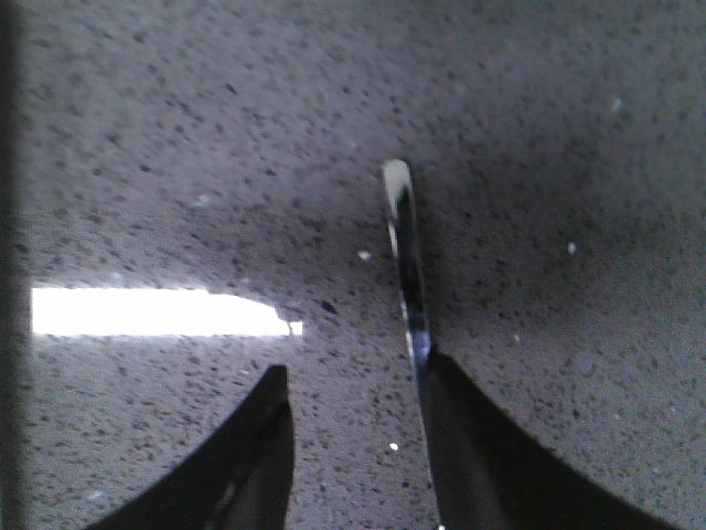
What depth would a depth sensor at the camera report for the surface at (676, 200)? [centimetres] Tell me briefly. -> 19cm or so.
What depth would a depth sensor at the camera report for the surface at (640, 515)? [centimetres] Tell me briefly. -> 6cm or so.
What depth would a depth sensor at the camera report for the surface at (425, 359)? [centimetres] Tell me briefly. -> 20cm or so.
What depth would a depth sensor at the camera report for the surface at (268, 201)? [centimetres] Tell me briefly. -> 19cm or so.
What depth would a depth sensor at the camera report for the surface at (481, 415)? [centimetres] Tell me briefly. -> 9cm or so.
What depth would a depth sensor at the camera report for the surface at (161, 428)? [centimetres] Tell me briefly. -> 20cm or so.
